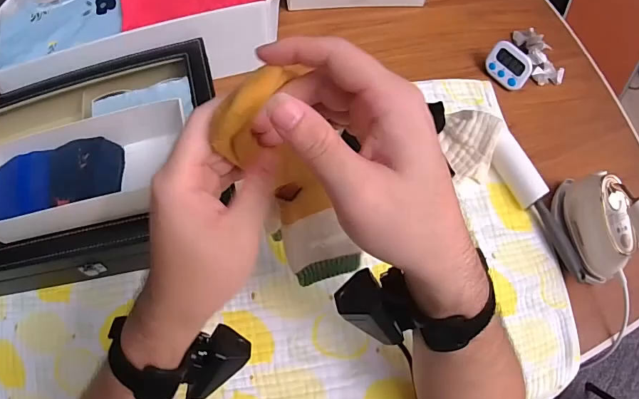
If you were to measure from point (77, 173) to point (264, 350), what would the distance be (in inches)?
10.09

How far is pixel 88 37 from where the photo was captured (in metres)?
0.501

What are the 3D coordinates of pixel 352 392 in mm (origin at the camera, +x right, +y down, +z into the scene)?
(40, 197, 422)

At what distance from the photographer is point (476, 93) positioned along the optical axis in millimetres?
590

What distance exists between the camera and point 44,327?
1.340 ft

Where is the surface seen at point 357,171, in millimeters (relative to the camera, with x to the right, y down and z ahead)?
(17, -13, 195)

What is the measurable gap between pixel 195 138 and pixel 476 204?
38.2cm

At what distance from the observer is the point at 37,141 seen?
0.374 metres

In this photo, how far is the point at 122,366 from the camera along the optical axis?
26.0 centimetres

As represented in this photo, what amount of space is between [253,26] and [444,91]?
10.79 inches

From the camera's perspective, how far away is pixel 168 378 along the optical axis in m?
0.270

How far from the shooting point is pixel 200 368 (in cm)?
30.0

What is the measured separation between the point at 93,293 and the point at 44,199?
137 mm

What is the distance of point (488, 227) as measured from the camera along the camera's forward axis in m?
0.507

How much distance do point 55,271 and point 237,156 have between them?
279 mm

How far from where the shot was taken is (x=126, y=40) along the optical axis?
47.0 cm

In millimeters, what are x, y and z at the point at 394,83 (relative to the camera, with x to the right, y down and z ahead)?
(37, -55, 202)
